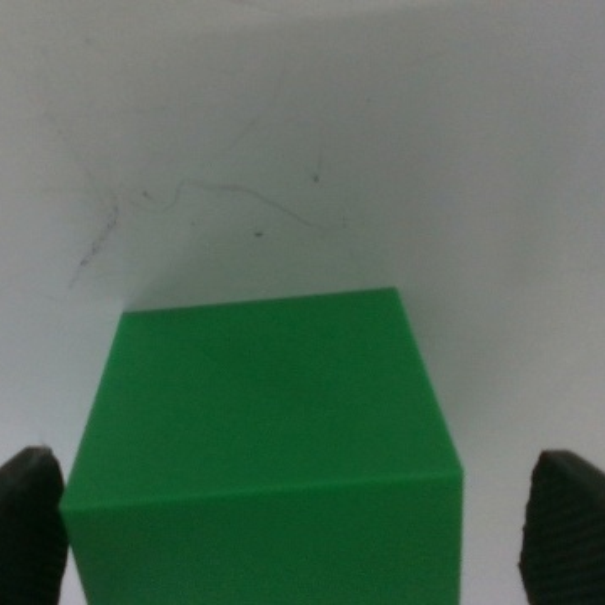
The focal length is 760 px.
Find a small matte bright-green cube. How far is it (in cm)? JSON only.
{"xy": [266, 481], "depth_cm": 8.9}
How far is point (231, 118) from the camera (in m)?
0.116
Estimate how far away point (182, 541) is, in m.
0.091
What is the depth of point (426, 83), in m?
0.114
